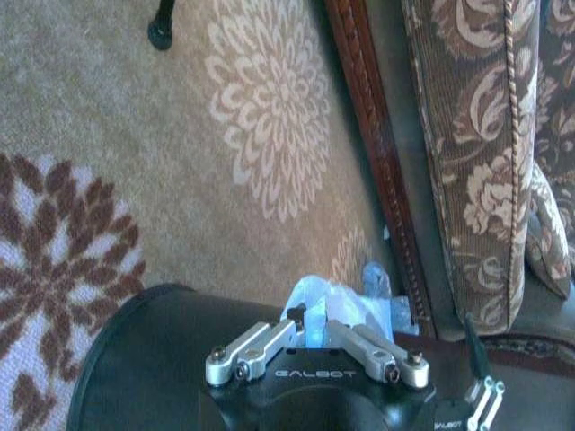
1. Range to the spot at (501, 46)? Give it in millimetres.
550 millimeters.
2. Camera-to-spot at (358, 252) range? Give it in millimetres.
1013 millimeters.
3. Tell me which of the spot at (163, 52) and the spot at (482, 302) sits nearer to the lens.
The spot at (163, 52).
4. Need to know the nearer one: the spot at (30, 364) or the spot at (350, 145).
The spot at (30, 364).
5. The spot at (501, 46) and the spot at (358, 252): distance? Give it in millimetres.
594 millimeters.
